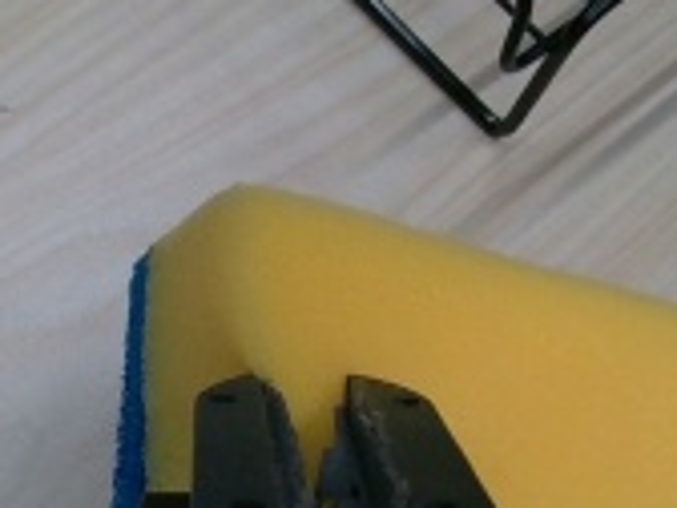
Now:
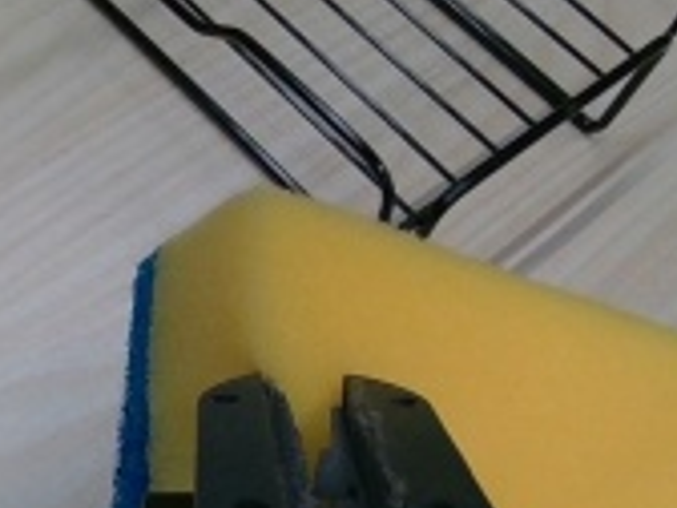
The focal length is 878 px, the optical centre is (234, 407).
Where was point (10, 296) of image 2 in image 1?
[56, 142]
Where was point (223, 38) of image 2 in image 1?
out of view
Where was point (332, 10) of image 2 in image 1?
out of view
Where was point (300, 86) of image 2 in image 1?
out of view
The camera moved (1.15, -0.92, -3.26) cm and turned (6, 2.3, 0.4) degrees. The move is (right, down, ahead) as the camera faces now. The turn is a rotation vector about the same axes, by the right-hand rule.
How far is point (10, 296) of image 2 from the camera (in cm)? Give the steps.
Same point in image 1: (56, 142)
Lens distortion: small
Corrected for the turn = (56, 142) rotated by (-6, -2.3, -0.4) degrees = (22, 239)
Parallax in y = 239 - 296 = -57 px
Pixels from centre = 239 - 407 = -168 px
Depth = (focal length * move down - pixels from centre * move ahead) / parallax = (878 * (-0.92) - (-168) * (-3.26)) / (-57) = (-807.76 - 547.68) / (-57) = -1355.44 / (-57) = 23.8 cm
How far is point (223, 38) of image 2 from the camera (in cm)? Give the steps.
Same point in image 1: out of view, so can't triangulate
Depth by eye ~ 29.3 cm
